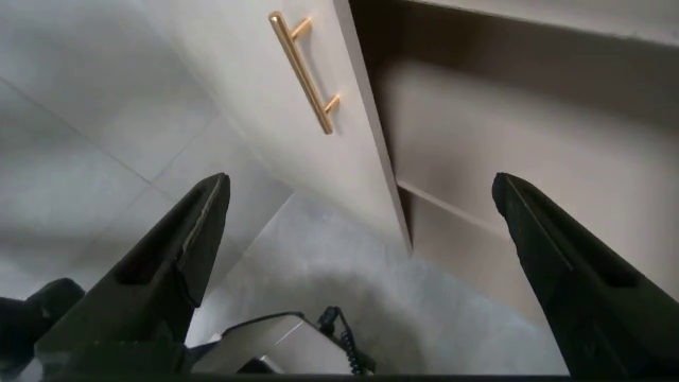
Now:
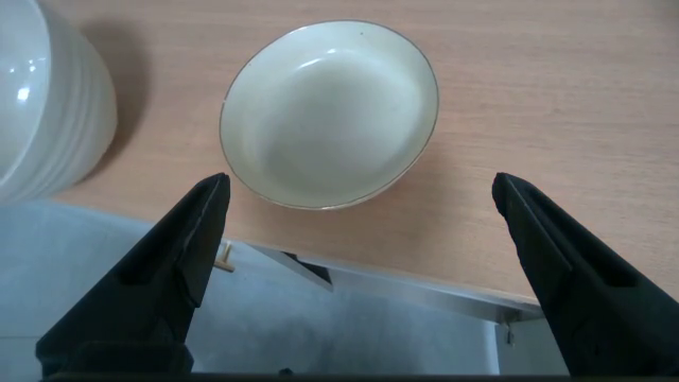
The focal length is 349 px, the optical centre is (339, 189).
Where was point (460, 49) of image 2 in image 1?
out of view
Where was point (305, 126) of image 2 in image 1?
out of view
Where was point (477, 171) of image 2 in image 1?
out of view
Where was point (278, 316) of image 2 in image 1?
[342, 269]
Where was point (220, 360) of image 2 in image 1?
[273, 287]
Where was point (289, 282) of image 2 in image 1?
[365, 240]
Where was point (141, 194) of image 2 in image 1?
out of view
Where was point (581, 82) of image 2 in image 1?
out of view
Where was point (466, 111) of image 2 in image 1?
out of view
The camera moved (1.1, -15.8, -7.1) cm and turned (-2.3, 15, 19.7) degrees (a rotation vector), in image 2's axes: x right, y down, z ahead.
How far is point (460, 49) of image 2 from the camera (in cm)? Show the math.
Same point in image 1: out of view, so can't triangulate
Estimated depth ≈ 23.4 cm
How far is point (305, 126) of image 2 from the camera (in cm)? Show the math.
Same point in image 1: out of view, so can't triangulate
Estimated depth ≈ 22.4 cm
